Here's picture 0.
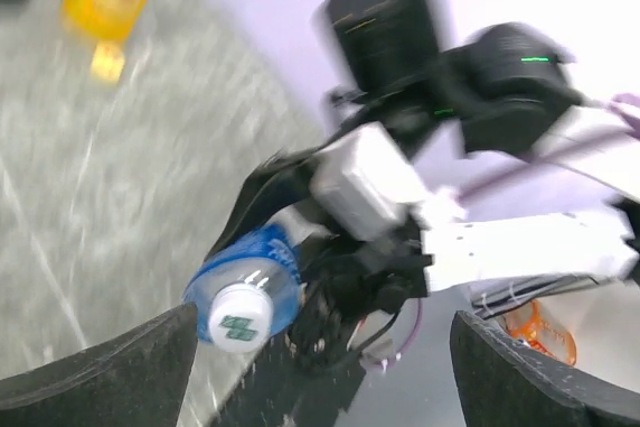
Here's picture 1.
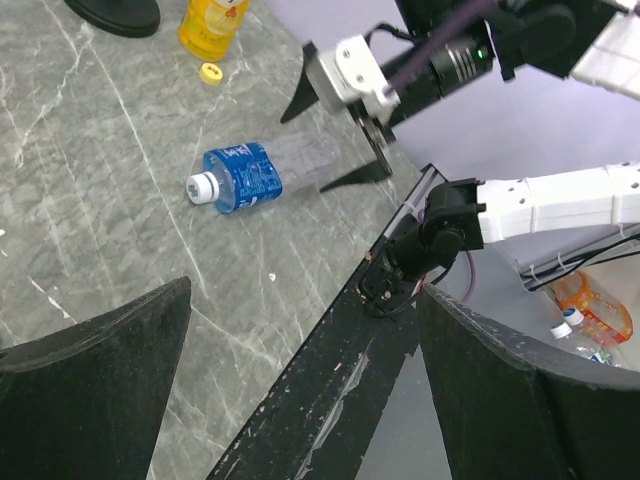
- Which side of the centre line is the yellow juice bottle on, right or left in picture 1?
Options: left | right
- left
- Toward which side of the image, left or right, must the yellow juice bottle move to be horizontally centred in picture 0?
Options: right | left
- right
